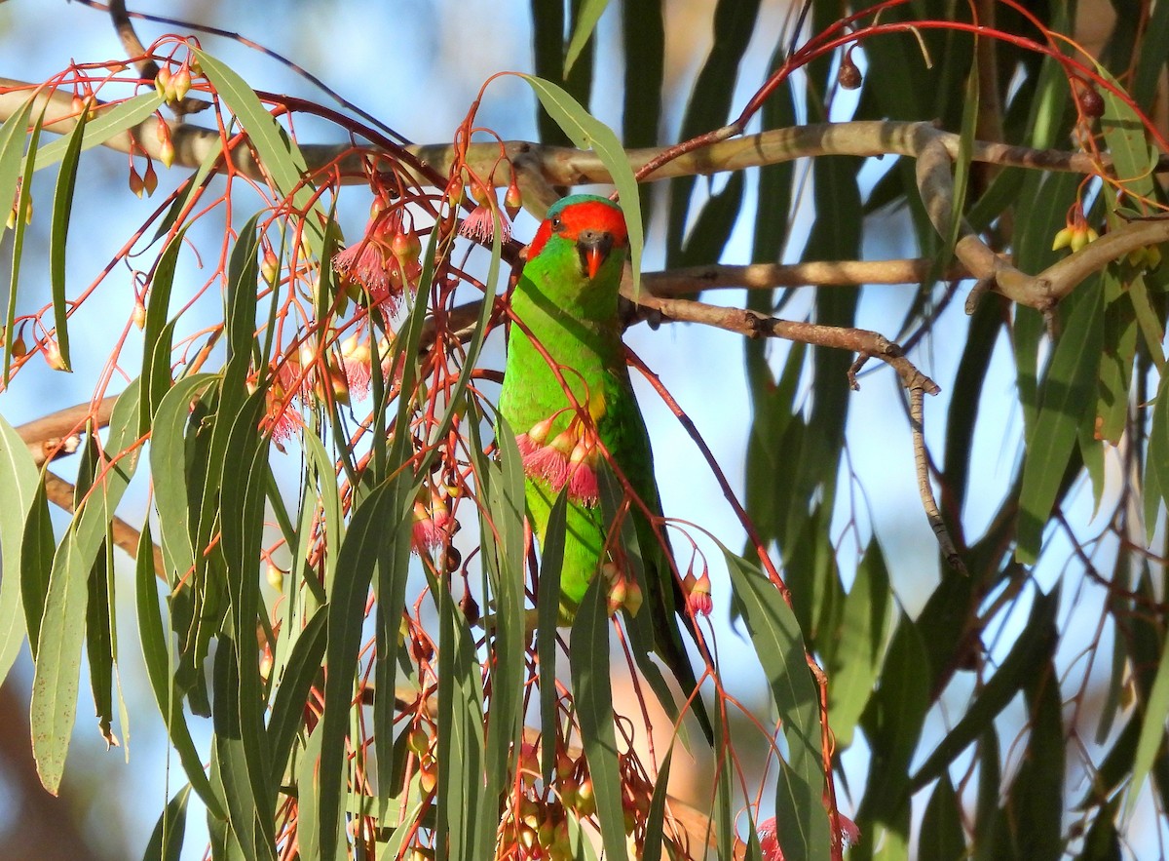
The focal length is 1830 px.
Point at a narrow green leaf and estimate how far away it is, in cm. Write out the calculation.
Position in the image: (505, 633)
Edge pixels: (484, 854), (502, 419)
Apparent size = √((502 − 484)² + (854 − 419)²) = 435 px
Actual size ≈ 14.5 cm
Depth = focal length × actual size / apparent size = 1830 × 14.5 / 435 = 61.0 cm
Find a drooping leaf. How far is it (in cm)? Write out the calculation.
Position in the image: (76, 597)
Edge pixels: (45, 786), (129, 386)
Apparent size = √((129 − 45)² + (786 − 386)²) = 409 px
Actual size ≈ 14.4 cm
Depth = focal length × actual size / apparent size = 1830 × 14.4 / 409 = 64.4 cm
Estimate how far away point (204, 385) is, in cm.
65.8
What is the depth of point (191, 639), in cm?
62.3
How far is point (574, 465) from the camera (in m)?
0.693
